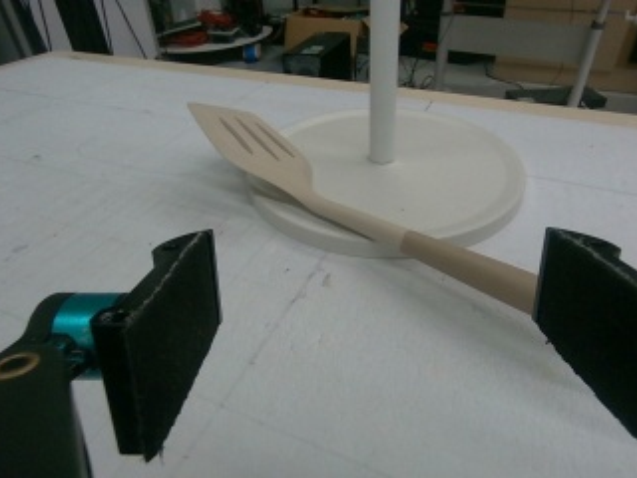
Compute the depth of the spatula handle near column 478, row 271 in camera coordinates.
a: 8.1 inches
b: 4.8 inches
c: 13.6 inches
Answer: a
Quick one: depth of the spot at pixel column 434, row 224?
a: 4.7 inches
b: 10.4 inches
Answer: b
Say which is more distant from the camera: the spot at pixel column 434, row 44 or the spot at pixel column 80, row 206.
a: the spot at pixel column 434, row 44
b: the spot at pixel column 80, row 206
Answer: a
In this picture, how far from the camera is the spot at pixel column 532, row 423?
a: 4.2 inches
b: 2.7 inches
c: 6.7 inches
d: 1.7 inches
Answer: c
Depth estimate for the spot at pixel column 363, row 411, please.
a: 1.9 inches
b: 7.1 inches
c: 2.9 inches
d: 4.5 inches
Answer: b
